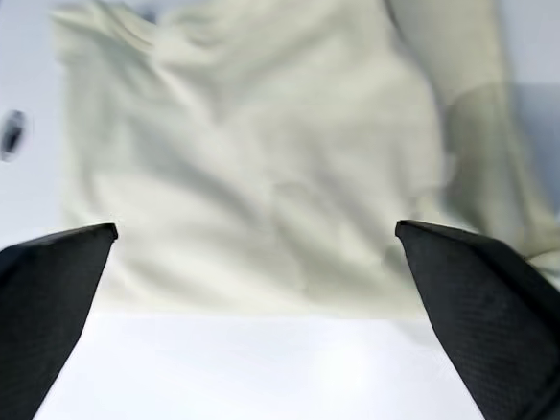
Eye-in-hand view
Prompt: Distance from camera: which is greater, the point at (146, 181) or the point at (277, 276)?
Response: The point at (146, 181).

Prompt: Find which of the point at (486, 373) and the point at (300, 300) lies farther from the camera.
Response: The point at (300, 300).

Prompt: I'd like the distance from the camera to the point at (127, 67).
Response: 11.0 in.

